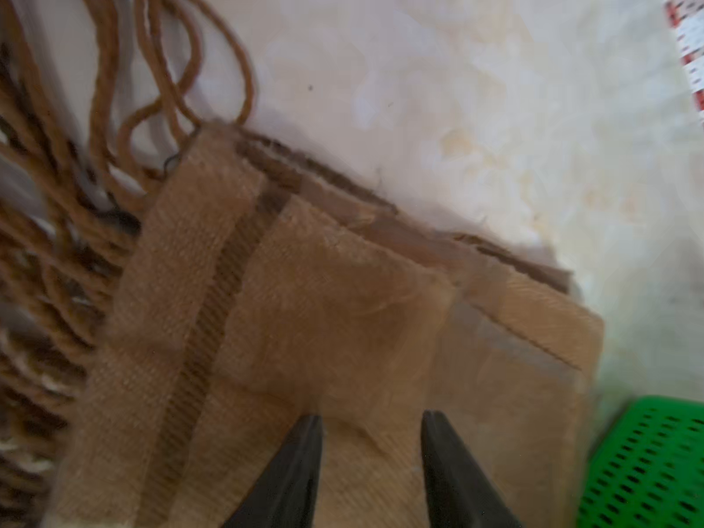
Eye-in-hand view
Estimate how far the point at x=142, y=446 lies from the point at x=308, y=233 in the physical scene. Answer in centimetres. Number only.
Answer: 8.0
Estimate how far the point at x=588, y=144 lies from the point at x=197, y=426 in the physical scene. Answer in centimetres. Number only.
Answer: 26.5
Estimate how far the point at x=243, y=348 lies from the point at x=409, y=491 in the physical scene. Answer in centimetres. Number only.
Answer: 8.8
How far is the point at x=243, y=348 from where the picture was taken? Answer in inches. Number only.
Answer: 4.1
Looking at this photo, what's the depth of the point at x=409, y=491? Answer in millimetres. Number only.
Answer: 121
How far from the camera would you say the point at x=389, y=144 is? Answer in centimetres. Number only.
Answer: 14.3
